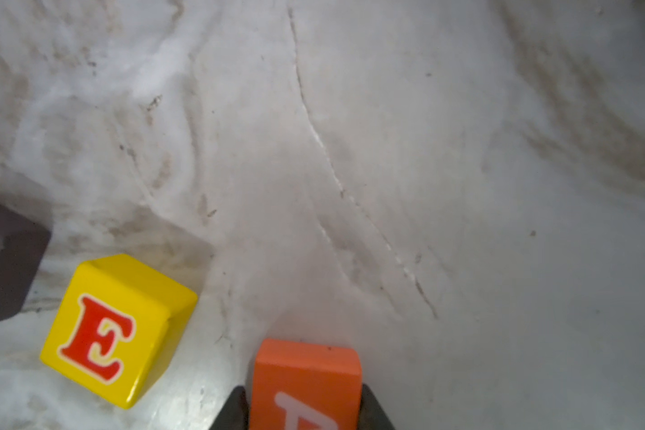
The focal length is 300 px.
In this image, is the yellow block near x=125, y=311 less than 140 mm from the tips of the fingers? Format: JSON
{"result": true}
